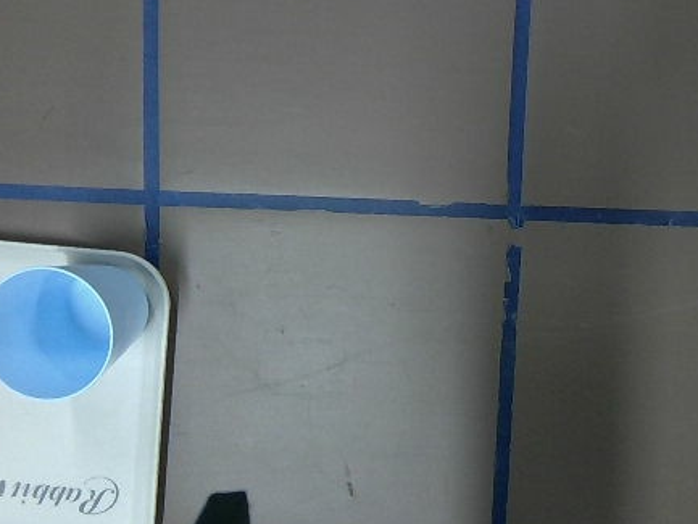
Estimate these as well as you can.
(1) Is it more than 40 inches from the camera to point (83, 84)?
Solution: no
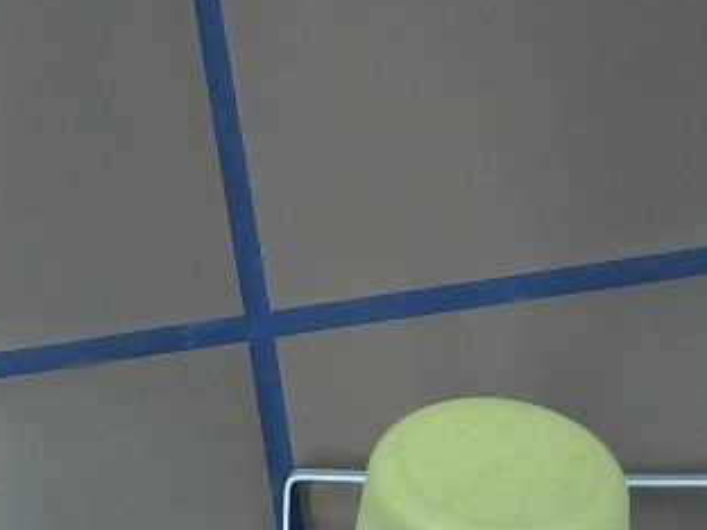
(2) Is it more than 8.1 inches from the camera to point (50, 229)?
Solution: yes
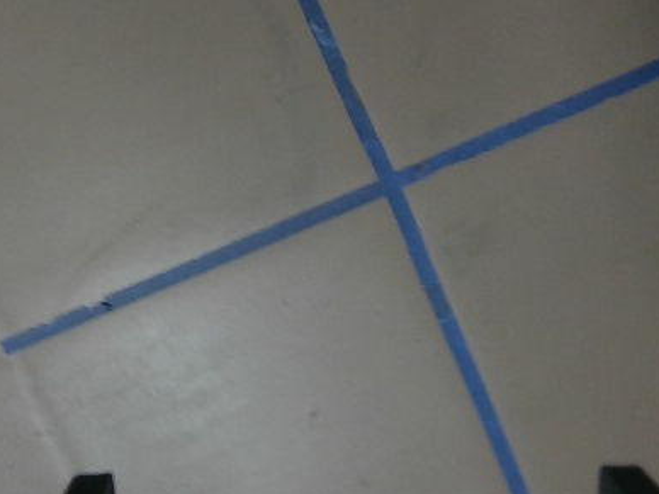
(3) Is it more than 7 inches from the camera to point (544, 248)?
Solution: yes
